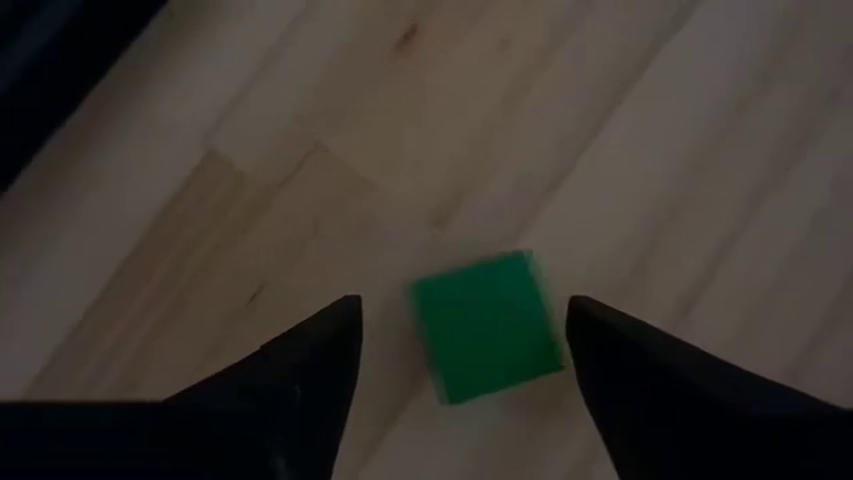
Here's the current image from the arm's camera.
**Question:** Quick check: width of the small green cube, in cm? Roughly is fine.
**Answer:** About 3 centimeters.

